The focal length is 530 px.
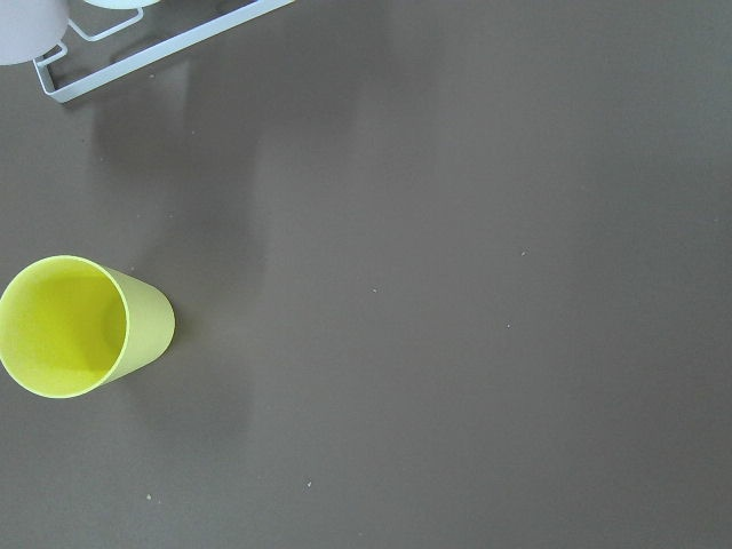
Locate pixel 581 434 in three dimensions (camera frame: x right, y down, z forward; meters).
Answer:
(0.137, 0.099, 0.338)

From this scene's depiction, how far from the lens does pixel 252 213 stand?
1.191 ft

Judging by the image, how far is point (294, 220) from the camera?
0.361m

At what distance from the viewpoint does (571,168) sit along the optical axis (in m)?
0.351

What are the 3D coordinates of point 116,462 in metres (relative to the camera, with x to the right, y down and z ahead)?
(-0.167, 0.124, 0.355)

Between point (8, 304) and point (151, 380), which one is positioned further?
point (151, 380)

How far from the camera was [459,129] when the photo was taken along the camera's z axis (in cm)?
35.8

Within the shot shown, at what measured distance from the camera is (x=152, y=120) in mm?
372

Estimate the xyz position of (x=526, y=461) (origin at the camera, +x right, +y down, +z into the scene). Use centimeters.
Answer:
(10.2, 11.7, 33.9)

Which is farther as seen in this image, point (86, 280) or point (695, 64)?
point (695, 64)

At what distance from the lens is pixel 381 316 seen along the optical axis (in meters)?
0.352

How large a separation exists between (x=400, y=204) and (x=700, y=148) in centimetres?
19.9

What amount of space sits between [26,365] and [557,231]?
32.5 centimetres

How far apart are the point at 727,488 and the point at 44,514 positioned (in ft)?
1.456

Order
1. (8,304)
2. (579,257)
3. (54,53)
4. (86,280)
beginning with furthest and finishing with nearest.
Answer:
(54,53), (579,257), (86,280), (8,304)

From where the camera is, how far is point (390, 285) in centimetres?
35.3

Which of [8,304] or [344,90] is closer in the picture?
[8,304]

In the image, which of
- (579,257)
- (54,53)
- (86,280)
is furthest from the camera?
(54,53)

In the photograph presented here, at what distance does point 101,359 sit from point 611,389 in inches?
12.92

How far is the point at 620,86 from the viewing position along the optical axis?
0.353 metres

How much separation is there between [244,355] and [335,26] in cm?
23.4

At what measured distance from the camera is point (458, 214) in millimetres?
354

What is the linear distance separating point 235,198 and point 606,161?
0.250m
